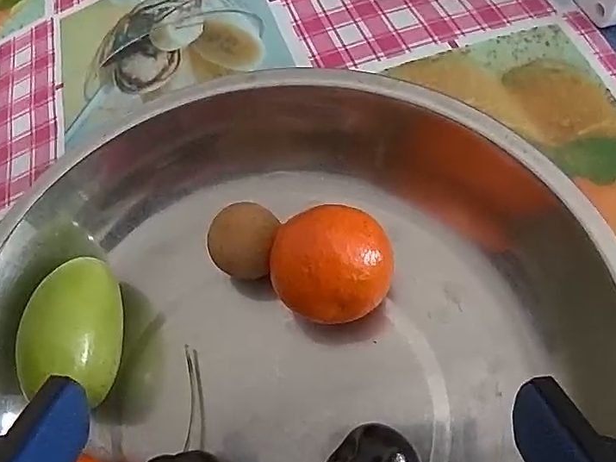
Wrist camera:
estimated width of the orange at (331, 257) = 0.036 metres.
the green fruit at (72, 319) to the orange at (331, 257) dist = 0.083 metres.
